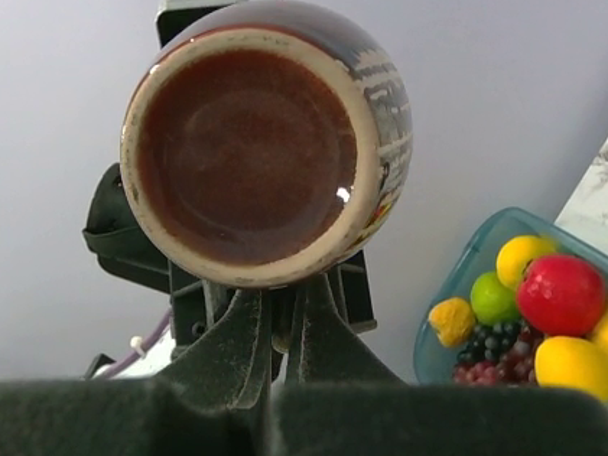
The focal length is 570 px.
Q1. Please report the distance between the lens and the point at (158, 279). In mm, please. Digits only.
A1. 338

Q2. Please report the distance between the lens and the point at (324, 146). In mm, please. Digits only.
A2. 103

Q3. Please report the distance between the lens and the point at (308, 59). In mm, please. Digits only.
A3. 95

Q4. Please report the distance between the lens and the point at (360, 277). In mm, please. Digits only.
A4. 231

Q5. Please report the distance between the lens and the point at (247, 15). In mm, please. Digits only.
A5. 101

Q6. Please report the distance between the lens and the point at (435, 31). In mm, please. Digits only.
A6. 711

